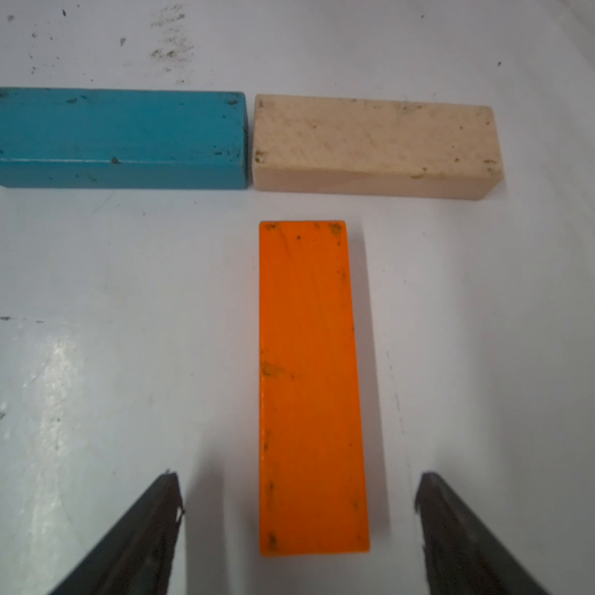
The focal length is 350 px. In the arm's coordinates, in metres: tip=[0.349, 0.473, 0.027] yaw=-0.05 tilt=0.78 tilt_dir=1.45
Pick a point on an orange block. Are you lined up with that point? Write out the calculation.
Orange block: at (312, 467)
Going straight down, the gripper lands at: (297, 496)
Gap right in the image ≈ 0.004 m
Gap up in the image ≈ 0.008 m
Image right, in the arm's axes = (cos(yaw), sin(yaw)) = (cos(-0.05), sin(-0.05)) = (0.999, -0.050)
Image up, in the arm's axes = (-sin(yaw), cos(yaw)) = (0.050, 0.999)
Move = gap right * image right + gap up * image up = 0.004 * (0.999, -0.050) + 0.008 * (0.050, 0.999) = (0.004, 0.008) m
Target = tip + move = (0.349, 0.473) + (0.004, 0.008) = (0.353, 0.481) m
Length of the move = sqrt(0.004^2 + 0.008^2) = 0.009 m
Lined up (within 0.02 m)? 0.009 < 0.02, so yes
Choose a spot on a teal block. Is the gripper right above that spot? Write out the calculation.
Teal block: at (56, 137)
Going straight down, the gripper lands at: (297, 496)
Gap right in the image ≈ -0.082 m
Gap up in the image ≈ 0.102 m
Image right, in the arm's axes = (cos(yaw), sin(yaw)) = (cos(-0.05), sin(-0.05)) = (0.999, -0.050)
Image up, in the arm's axes = (-sin(yaw), cos(yaw)) = (0.050, 0.999)
Move = gap right * image right + gap up * image up = -0.082 * (0.999, -0.050) + 0.102 * (0.050, 0.999) = (-0.077, 0.106) m
Target = tip + move = (0.349, 0.473) + (-0.077, 0.106) = (0.272, 0.579) m
Length of the move = sqrt((-0.077)^2 + 0.106^2) = 0.131 m
Lined up (within 0.02 m)? 0.131 >= 0.02, so no
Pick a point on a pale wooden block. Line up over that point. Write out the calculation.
Pale wooden block: at (332, 145)
Going straight down, the gripper lands at: (297, 496)
Gap right in the image ≈ 0.011 m
Gap up in the image ≈ 0.104 m
Image right, in the arm's axes = (cos(yaw), sin(yaw)) = (cos(-0.05), sin(-0.05)) = (0.999, -0.050)
Image up, in the arm's axes = (-sin(yaw), cos(yaw)) = (0.050, 0.999)
Move = gap right * image right + gap up * image up = 0.011 * (0.999, -0.050) + 0.104 * (0.050, 0.999) = (0.016, 0.103) m
Target = tip + move = (0.349, 0.473) + (0.016, 0.103) = (0.365, 0.576) m
Length of the move = sqrt(0.016^2 + 0.103^2) = 0.104 m
Lined up to begin with (within 0.02 m)? 0.104 >= 0.02, so no
